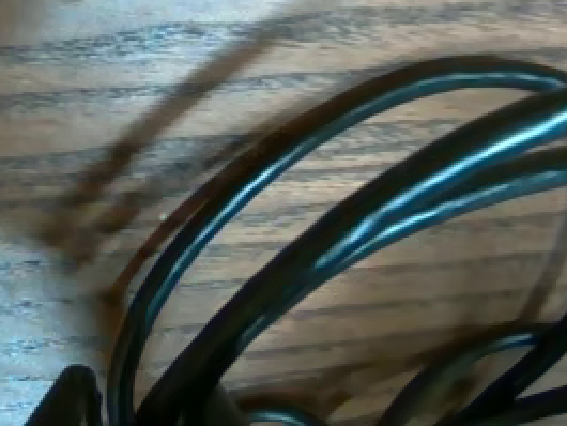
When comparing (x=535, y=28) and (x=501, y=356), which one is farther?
(x=501, y=356)

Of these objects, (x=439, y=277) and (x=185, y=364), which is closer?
(x=185, y=364)

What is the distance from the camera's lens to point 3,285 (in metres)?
0.106

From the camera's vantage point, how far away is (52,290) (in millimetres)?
110

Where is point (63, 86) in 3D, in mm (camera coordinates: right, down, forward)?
(-32, -18, 97)

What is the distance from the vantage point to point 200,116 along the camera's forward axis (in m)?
0.108

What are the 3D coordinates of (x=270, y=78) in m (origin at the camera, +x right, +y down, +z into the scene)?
(-0.002, -0.021, 0.110)

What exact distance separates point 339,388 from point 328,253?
0.213ft

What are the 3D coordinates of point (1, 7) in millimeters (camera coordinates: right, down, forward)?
(-39, -28, 90)

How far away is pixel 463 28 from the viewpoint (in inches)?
4.69

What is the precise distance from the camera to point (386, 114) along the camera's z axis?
0.395ft

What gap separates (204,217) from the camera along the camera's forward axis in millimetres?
114

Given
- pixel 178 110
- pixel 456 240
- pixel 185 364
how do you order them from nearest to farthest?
pixel 185 364
pixel 178 110
pixel 456 240

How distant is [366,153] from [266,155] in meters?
0.018

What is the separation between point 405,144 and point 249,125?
29 millimetres

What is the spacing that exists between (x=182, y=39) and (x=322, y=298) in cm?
5.5

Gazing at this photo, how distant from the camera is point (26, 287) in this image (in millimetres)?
108

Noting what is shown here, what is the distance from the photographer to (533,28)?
124 millimetres

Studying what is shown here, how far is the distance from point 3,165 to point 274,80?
4.4 cm

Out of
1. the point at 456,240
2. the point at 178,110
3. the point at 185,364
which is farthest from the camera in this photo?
the point at 456,240

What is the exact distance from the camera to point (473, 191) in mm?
87

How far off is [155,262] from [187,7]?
0.042m

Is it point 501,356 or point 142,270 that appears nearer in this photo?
point 142,270
